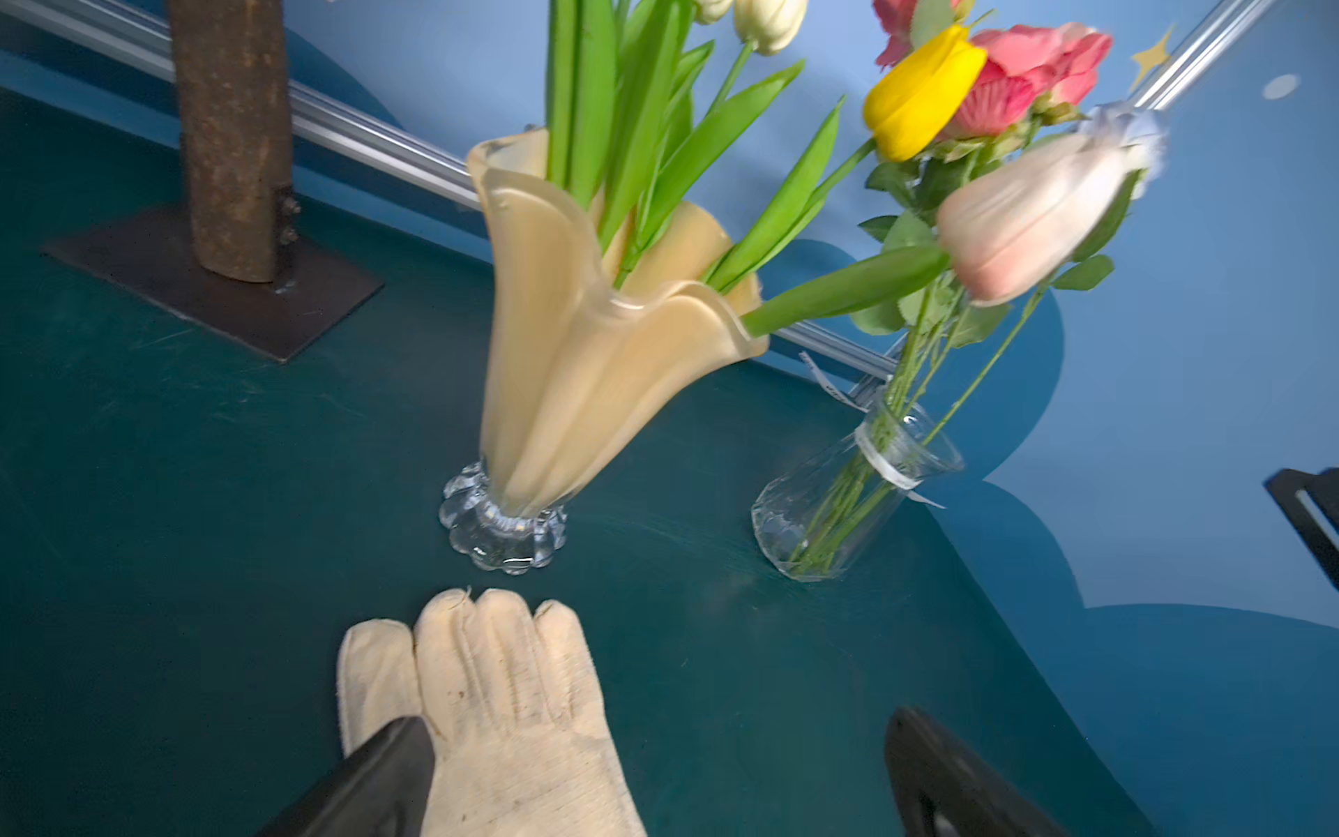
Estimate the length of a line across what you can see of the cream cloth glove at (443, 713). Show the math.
Real size ≈ 13.5 cm
Opposite edges: (339, 713), (604, 713)
Size in pixels = 604 − 339 = 265 px
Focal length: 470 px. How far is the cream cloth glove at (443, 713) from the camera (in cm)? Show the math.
Distance = focal length × real size / size in pixels = 470 × 13.5 / 265 = 23.9 cm
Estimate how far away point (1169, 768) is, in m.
0.522
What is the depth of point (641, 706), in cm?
30.3
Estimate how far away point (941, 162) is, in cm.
32.4
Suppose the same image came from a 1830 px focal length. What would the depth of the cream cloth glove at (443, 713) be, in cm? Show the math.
Distance = focal length × real size / size in pixels = 1830 × 13.5 / 265 = 93.2 cm
